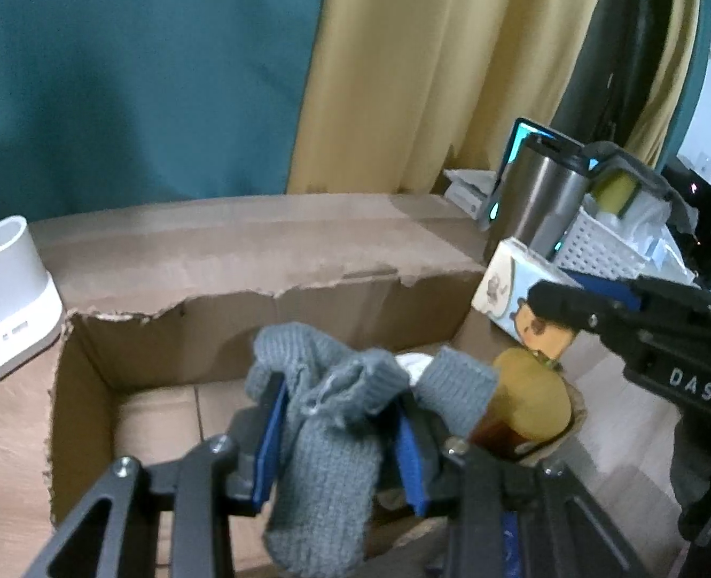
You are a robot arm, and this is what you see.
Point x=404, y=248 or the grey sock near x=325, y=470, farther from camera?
Point x=404, y=248 is the more distant one.
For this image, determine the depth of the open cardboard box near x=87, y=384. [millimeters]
Roughly 119mm from the viewpoint.
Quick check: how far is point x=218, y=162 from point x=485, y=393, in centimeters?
Looks like 35.7cm.
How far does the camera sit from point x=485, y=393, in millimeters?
Approximately 116mm.
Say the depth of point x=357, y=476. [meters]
Its depth is about 0.086m.
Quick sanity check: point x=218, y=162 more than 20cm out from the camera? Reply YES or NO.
YES
